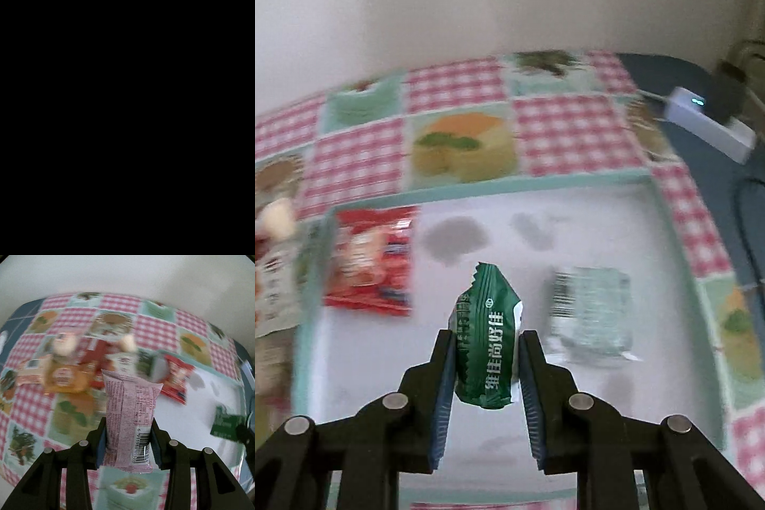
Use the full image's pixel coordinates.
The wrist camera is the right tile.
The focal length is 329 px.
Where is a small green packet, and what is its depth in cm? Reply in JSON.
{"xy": [484, 336], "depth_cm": 10.7}
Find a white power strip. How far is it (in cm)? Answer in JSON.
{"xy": [709, 125], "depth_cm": 29.2}
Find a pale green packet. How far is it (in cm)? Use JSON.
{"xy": [592, 314], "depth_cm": 20.2}
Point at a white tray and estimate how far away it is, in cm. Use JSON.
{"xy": [494, 193], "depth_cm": 27.2}
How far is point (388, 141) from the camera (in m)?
0.343
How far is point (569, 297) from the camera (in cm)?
21.0
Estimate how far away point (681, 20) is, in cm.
34.5
